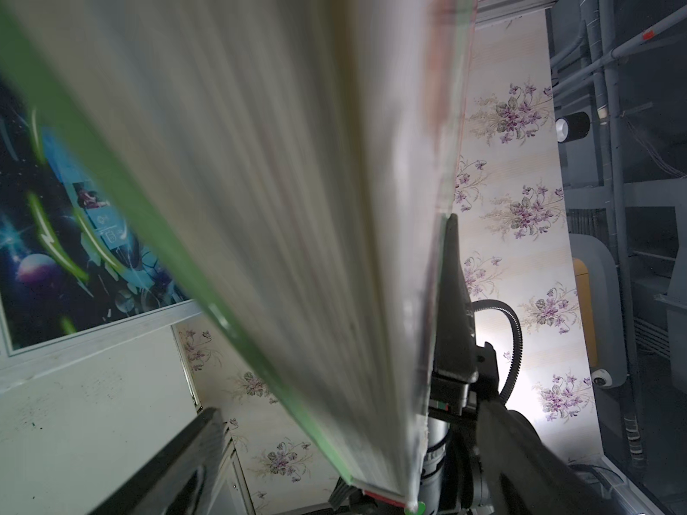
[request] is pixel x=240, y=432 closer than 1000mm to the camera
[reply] Yes
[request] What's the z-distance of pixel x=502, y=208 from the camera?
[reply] 671mm
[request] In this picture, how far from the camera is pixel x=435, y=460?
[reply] 204mm
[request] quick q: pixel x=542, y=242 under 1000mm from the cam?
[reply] Yes
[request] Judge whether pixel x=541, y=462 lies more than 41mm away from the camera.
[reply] Yes
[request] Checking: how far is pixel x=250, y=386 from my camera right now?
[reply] 758mm
